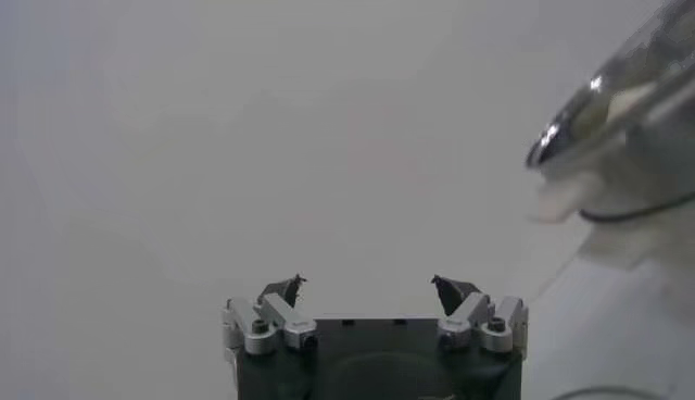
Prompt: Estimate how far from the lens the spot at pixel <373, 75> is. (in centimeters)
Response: 64.7

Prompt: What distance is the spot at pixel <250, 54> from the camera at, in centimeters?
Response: 64.0

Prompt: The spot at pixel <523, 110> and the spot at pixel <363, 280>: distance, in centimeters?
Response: 42.3

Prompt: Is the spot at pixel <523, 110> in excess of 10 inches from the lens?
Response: yes

